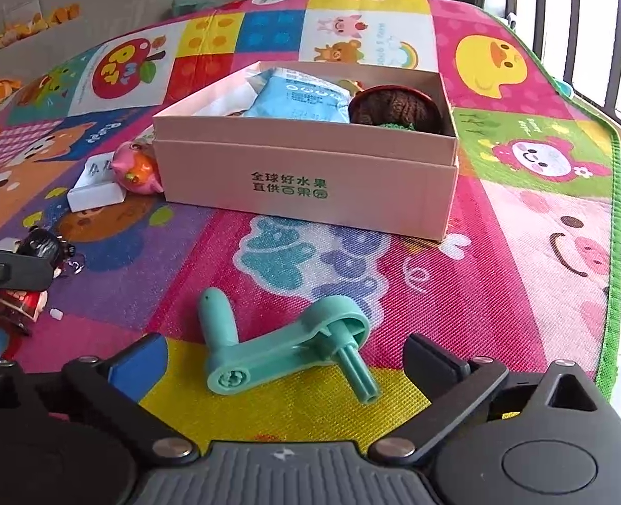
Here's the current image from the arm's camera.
Question: How far off is the spot at (416, 115) from whoever took this picture?
Answer: 25 cm

Question: Can you tell how far the spot at (492, 188) is from the camera?
Answer: 28 cm

Question: is the spot at (536, 391) behind the spot at (457, 26) depth-wise
True or false?
Answer: false

Question: For this image, determine the depth of the spot at (598, 272).
Answer: 20 cm

Question: Which of these two is further from the camera: the spot at (182, 327), the spot at (477, 77)?
Answer: the spot at (477, 77)

Question: The spot at (457, 26) is how far from the spot at (536, 391)?
Answer: 58 cm

